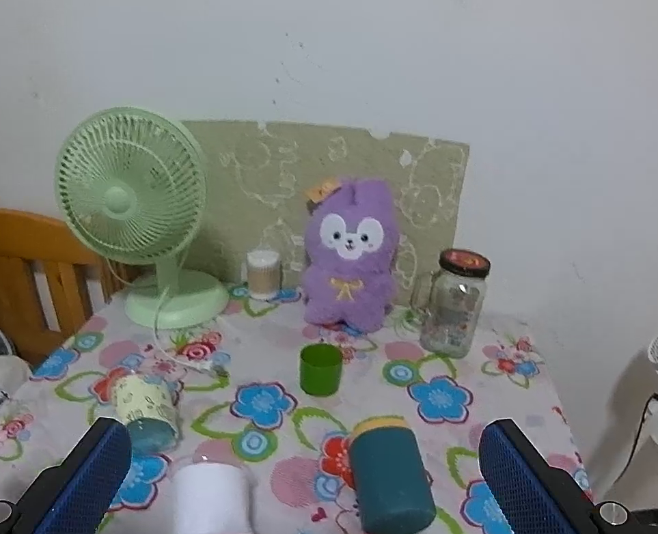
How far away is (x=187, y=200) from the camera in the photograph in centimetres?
50.0

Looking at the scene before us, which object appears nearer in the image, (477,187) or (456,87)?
(456,87)

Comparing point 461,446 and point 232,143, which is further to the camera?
point 232,143

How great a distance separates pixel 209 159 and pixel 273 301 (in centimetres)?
26.1

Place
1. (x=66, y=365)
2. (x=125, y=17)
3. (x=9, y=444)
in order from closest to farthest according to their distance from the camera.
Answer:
1. (x=9, y=444)
2. (x=66, y=365)
3. (x=125, y=17)

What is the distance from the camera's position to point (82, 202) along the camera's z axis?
1.571 feet

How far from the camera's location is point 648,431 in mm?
573

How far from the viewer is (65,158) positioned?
0.46 m

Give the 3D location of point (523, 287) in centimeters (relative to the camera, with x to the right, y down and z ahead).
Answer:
(34.0, 3.1, 68.1)

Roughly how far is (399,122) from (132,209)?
0.40m

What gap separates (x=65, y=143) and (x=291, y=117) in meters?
0.34

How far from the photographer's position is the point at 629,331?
67.8 centimetres

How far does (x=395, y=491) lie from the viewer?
12.20 inches

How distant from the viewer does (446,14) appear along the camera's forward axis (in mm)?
531

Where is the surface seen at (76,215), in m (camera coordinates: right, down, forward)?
(-0.341, -0.077, 0.495)

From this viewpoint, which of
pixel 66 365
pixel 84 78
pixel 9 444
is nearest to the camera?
pixel 9 444

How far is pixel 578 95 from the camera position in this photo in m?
0.55

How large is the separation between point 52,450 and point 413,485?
1.230ft

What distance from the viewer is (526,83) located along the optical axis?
554mm

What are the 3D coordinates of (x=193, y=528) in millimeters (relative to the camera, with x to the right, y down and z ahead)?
(-99, 191, 254)

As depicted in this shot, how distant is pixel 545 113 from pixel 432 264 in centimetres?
31.7

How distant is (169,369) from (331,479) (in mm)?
262

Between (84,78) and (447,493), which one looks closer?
(447,493)
